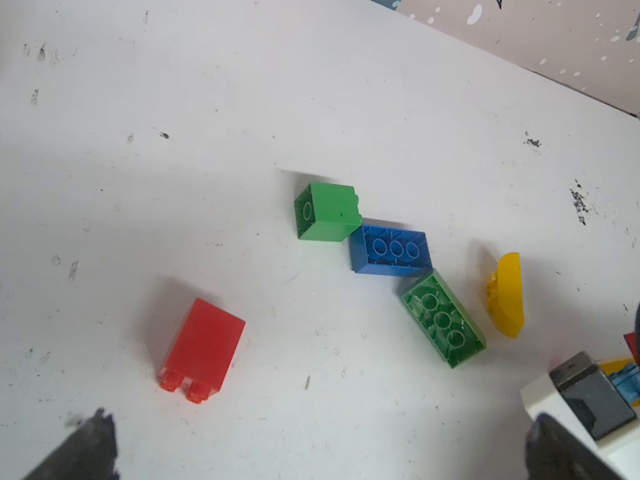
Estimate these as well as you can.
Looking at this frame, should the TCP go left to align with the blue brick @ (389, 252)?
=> Nope
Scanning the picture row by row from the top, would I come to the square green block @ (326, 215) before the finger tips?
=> Yep
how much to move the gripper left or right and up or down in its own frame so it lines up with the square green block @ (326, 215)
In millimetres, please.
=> 7 right and 63 down
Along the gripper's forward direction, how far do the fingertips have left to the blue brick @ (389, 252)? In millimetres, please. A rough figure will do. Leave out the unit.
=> 216
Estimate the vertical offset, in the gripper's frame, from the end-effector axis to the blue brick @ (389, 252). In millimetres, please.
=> 100 down
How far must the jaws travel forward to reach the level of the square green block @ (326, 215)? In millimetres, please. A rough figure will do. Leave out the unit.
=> 206
